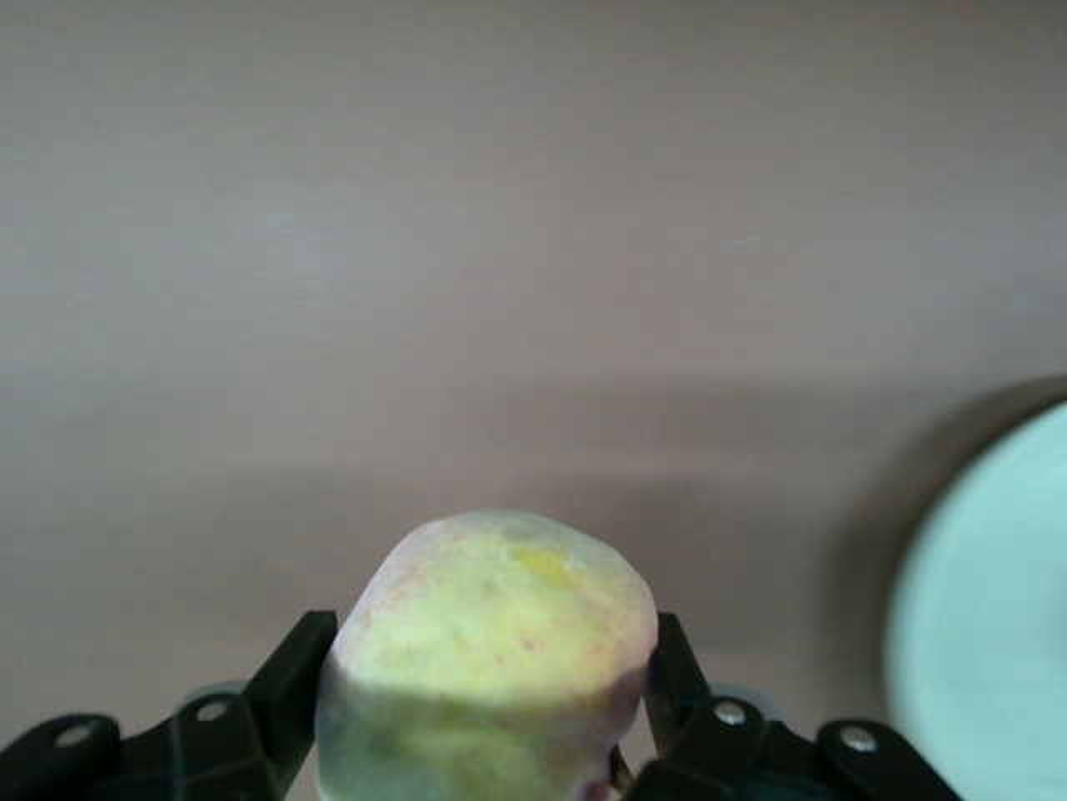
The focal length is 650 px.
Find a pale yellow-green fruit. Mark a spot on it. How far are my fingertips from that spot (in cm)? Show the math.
Where the fingertips would meet: pixel (495, 638), depth ≈ 16.4 cm
Pale yellow-green fruit: pixel (484, 671), depth ≈ 10.5 cm
Ahead = object depth - fingertip depth = 10.5 - 16.4 = -5.9 cm
Right of the fingertips ≈ 0.2 cm
Down from the fingertips ≈ -1.6 cm
Distance = sqrt(ahead^2 + right^2 + down^2) = sqrt((-5.9)^2 + 0.2^2 + (-1.6)^2) = 6.1 cm
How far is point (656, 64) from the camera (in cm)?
26.5
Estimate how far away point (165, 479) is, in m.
0.291
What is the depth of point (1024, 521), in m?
0.276
